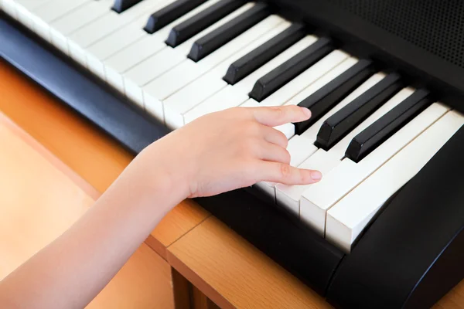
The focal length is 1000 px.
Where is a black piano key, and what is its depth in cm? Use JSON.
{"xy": [357, 111], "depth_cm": 75.8}
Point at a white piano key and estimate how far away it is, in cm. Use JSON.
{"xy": [209, 83], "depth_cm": 79.8}
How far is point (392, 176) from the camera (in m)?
0.708
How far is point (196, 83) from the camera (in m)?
0.799
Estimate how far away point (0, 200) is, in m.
0.856
